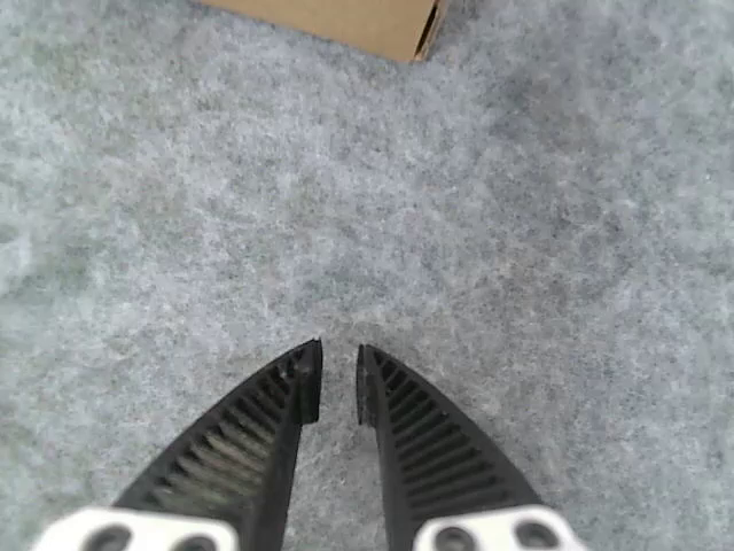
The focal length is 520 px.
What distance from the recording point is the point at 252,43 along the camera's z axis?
0.144 metres

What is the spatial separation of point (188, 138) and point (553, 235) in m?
0.104

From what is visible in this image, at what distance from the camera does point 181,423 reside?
0.133 meters

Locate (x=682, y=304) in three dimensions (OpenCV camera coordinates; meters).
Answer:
(0.087, 0.008, 0.149)

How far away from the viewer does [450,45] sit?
0.488ft

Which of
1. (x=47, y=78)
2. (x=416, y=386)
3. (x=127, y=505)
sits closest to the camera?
(x=127, y=505)

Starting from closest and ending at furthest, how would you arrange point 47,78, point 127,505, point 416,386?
point 127,505, point 416,386, point 47,78

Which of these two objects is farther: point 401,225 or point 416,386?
point 401,225

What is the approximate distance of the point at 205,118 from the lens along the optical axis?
141 millimetres

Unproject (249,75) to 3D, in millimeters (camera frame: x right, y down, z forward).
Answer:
(-35, -55, 143)

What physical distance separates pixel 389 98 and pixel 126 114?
0.071m

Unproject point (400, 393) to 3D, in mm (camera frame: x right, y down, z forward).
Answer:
(5, 25, 112)

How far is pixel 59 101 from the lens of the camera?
0.451 feet

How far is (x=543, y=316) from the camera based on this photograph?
0.144m

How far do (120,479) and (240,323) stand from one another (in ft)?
0.159

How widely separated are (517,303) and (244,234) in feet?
0.252

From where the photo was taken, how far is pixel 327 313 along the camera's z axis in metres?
0.138

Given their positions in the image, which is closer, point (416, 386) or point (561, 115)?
point (416, 386)

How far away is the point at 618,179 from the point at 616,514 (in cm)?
9.3

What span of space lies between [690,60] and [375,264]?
0.371ft

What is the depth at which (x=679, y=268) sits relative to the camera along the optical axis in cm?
14.9

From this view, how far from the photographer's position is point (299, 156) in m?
0.142

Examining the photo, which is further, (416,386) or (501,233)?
(501,233)
